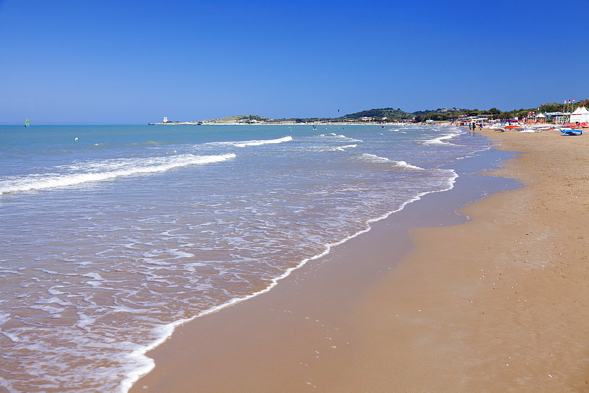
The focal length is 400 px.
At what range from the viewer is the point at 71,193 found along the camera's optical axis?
1330 cm

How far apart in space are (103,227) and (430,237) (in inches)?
274

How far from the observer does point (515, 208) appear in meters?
10.6

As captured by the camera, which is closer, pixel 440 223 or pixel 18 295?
pixel 18 295

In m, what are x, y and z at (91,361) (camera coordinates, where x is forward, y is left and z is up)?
(3.82, 1.92, -1.56)

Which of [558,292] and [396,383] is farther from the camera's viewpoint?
[558,292]

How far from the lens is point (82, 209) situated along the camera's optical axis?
35.3 ft

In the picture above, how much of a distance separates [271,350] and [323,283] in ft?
6.27

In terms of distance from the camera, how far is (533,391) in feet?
10.7

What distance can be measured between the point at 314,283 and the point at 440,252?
266 cm

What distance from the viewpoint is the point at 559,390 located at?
3.27 meters

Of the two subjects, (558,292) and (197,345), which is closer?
(197,345)

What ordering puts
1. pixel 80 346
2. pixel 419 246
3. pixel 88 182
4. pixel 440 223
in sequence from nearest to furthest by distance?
pixel 80 346
pixel 419 246
pixel 440 223
pixel 88 182

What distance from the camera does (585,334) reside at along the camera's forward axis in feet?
13.5

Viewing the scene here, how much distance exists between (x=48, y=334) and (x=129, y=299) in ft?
3.41

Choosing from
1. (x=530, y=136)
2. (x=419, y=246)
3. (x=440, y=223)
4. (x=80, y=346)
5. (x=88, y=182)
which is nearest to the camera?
(x=80, y=346)

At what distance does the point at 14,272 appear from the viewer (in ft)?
20.2

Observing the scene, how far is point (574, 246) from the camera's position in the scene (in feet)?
23.2

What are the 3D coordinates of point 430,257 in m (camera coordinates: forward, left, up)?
(6.91, -2.32, -1.04)

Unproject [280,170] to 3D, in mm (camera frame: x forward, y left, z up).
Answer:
(20281, 694, 1314)

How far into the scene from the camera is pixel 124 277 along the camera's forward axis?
6.00m

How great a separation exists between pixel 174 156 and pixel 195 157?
5.89ft

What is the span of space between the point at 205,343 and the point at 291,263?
2.64 meters
